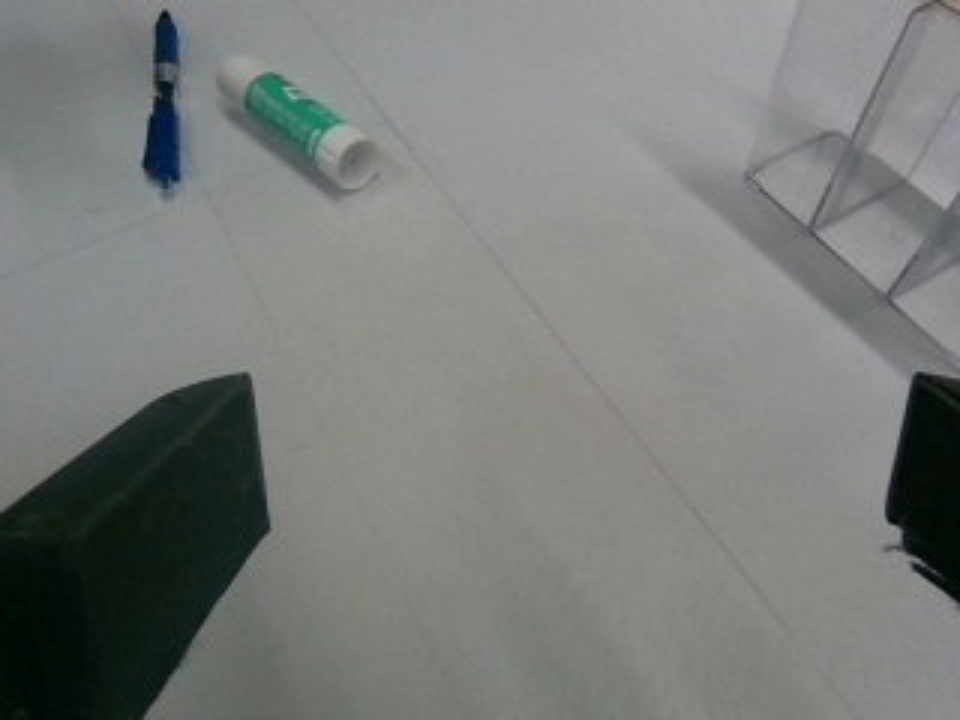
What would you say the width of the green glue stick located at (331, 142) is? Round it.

roughly 0.02 m

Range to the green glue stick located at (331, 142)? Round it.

Roughly 0.28 m from the viewpoint.

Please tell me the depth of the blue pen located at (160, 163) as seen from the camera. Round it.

Close to 0.30 m.

